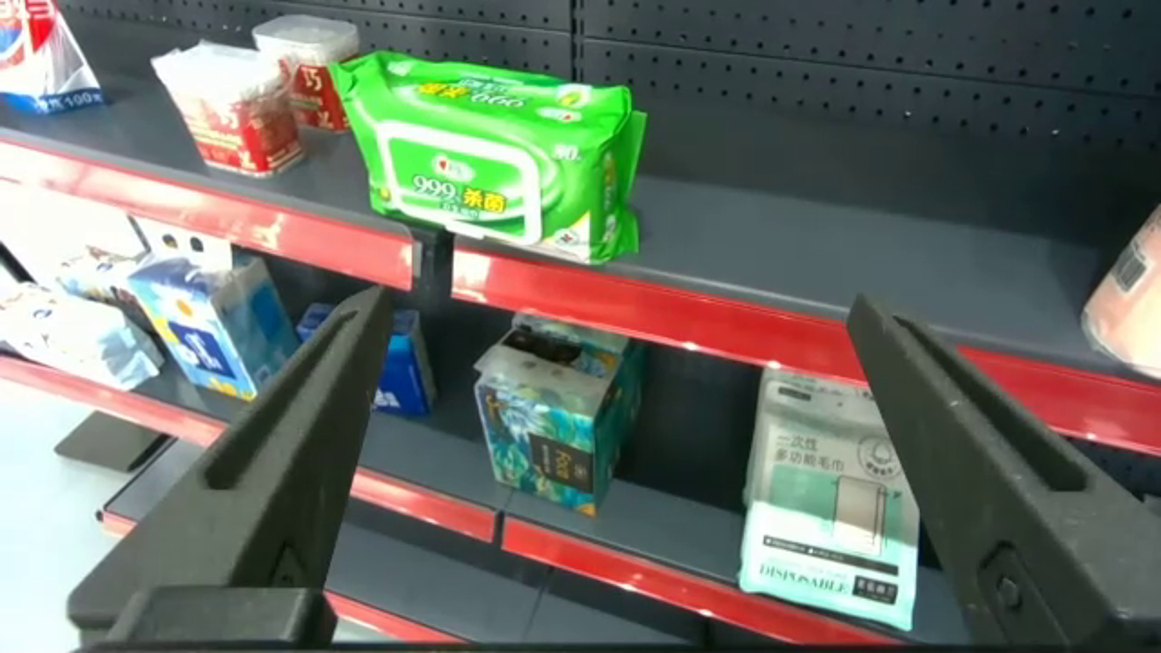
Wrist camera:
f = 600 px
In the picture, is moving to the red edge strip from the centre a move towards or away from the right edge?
Away from

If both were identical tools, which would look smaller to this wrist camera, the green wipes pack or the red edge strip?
The red edge strip

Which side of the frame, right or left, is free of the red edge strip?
Right

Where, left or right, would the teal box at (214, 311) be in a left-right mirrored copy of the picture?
Right

